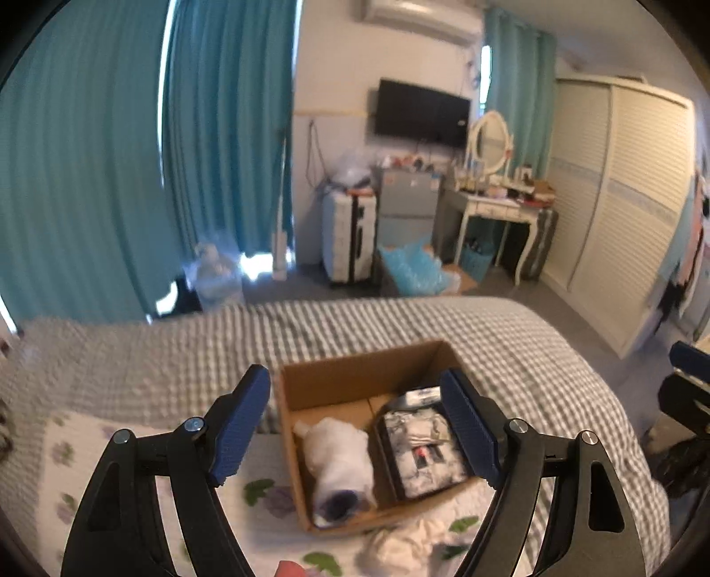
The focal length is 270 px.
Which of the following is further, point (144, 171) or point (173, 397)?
point (144, 171)

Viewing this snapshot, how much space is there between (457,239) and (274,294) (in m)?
1.334

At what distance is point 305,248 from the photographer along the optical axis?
2.078 m

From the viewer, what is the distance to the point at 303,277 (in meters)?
1.983

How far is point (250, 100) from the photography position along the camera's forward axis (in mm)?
1428

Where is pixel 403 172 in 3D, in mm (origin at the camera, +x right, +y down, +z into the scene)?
(315, -753, 1495)

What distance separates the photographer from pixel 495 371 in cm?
42.5

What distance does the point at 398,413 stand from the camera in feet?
1.005

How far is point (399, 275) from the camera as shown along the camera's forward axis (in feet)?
4.666

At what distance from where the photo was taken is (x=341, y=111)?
153.4 centimetres

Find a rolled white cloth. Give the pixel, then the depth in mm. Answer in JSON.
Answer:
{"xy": [337, 462], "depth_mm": 235}

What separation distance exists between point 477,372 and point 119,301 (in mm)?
1545

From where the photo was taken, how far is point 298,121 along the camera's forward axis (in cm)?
154.4

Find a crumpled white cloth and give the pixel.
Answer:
(400, 544)

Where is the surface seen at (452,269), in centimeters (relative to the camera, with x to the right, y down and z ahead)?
(67.9, -19.4, 173.0)

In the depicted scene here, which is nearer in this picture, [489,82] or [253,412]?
[253,412]

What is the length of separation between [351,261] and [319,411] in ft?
4.748

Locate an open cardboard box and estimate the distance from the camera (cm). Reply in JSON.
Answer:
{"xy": [355, 377], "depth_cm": 34.9}

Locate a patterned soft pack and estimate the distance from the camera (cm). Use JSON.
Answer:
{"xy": [426, 448], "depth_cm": 26.2}

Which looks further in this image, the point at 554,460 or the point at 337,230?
the point at 337,230

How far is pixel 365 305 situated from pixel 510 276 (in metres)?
2.076
